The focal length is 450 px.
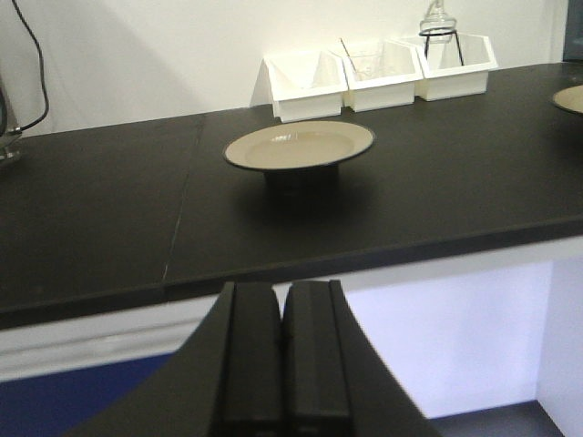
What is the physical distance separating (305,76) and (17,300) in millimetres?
848

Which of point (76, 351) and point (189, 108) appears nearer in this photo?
point (76, 351)

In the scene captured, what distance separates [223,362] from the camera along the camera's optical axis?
0.276 feet

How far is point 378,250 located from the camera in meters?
0.465

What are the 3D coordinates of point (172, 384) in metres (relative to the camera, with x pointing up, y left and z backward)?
(-0.032, 0.018, -0.077)

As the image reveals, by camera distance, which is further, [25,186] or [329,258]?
[25,186]

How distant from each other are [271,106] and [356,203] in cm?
60.7

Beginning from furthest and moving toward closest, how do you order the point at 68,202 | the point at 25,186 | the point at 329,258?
the point at 25,186 > the point at 68,202 > the point at 329,258

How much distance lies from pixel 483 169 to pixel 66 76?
3.125ft

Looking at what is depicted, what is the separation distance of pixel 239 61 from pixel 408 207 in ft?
2.342

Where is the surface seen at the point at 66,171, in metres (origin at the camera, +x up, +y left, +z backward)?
(0.051, 0.397, -0.837)

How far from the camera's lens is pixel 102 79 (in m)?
1.097

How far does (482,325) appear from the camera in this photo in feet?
3.340

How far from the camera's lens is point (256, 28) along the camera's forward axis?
1.085 m

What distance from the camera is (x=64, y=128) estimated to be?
1133 mm

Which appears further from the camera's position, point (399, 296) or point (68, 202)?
point (399, 296)

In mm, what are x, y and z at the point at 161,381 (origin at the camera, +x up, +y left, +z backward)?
(-32, 21, -79)

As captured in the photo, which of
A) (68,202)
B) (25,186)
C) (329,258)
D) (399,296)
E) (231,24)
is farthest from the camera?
(231,24)

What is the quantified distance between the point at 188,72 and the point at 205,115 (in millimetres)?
111

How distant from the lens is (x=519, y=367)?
42.55 inches

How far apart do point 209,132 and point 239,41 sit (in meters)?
0.276

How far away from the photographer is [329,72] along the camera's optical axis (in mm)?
1012

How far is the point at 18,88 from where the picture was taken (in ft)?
3.520
